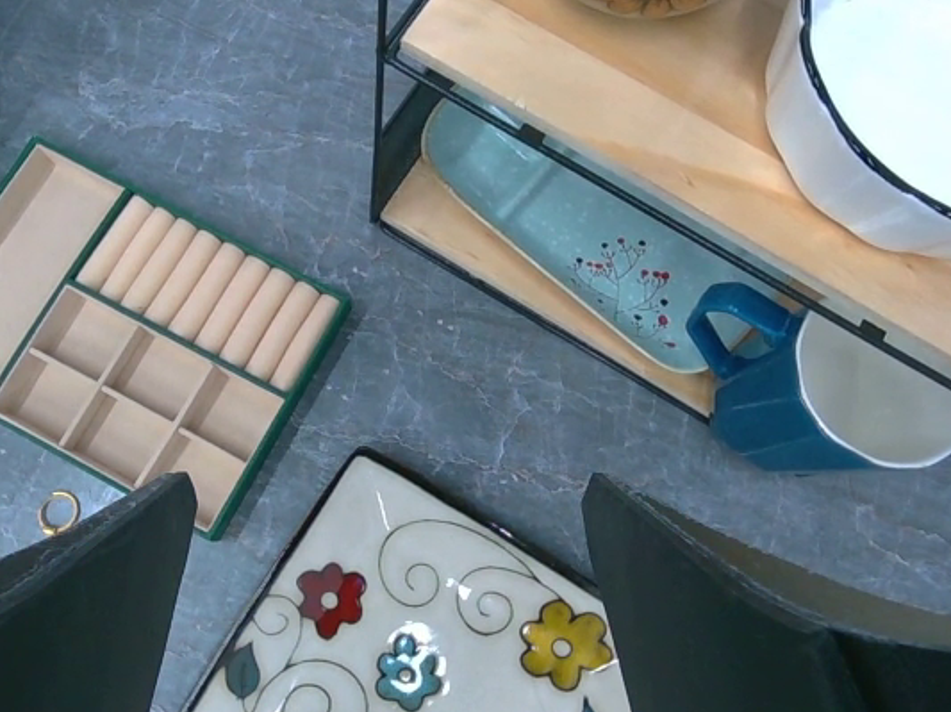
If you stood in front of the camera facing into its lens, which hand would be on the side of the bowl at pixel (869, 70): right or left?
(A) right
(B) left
B
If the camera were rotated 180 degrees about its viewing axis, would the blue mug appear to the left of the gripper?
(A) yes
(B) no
A
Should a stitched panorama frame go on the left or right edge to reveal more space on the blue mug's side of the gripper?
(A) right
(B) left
A
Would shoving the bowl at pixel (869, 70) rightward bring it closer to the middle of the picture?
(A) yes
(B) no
B
